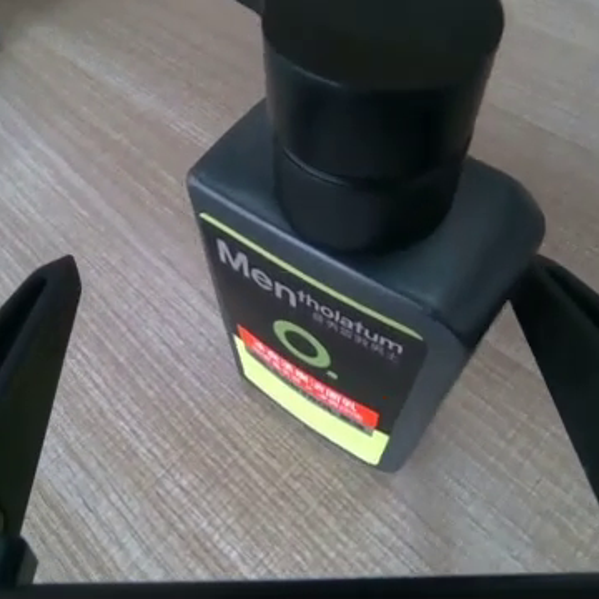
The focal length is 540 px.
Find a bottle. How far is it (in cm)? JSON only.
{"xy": [373, 233], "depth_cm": 9.1}
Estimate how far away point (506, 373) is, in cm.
18.6
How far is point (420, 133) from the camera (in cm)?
7.4
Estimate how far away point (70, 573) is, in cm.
16.1
